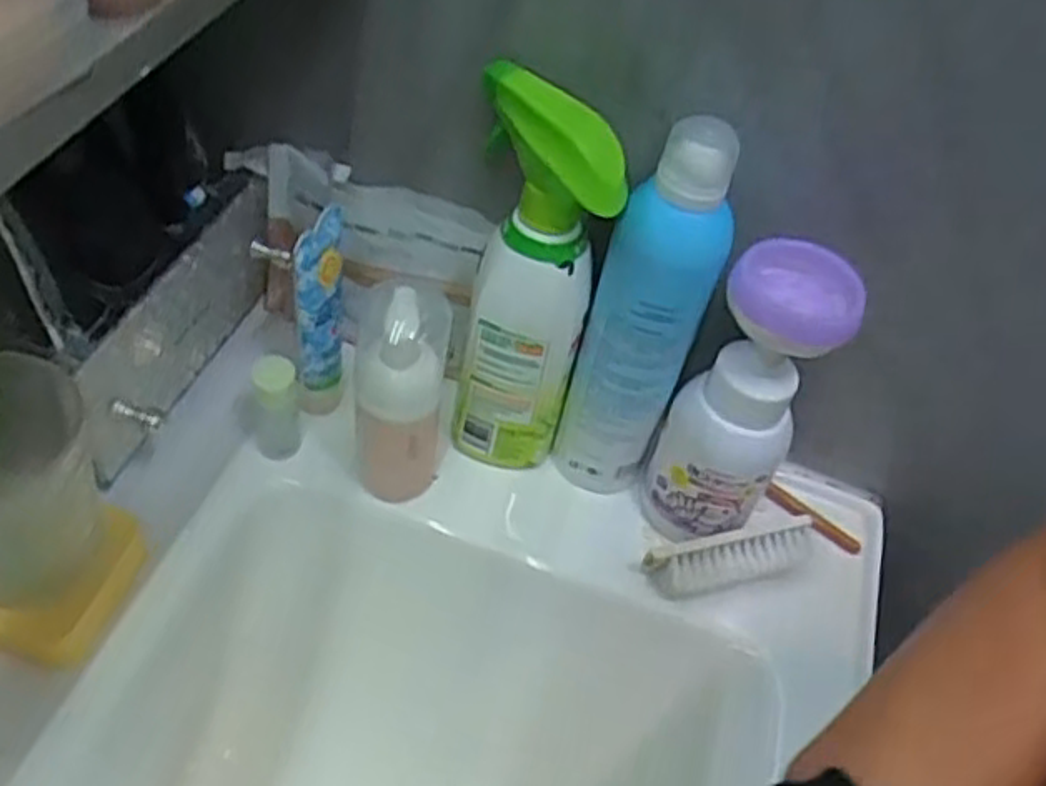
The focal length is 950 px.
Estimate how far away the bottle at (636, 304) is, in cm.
51.2
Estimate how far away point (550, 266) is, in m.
0.490
